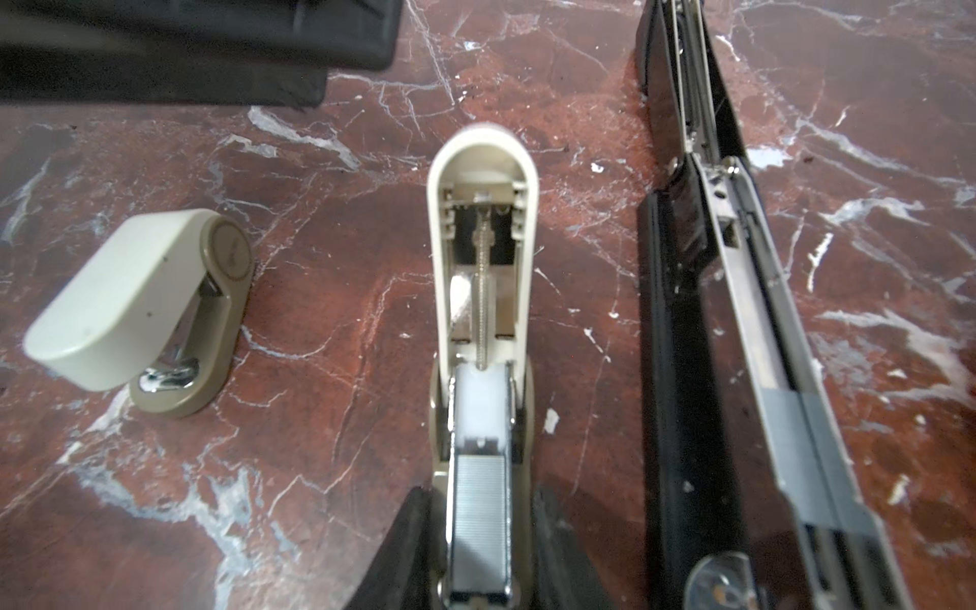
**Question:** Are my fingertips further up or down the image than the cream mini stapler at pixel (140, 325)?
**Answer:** down

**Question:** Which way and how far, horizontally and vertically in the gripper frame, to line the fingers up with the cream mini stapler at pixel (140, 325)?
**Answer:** 9.0 centimetres left, then 4.1 centimetres up

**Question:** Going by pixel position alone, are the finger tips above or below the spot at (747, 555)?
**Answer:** above

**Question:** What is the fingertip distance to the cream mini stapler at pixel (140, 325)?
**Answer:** ~10.1 centimetres

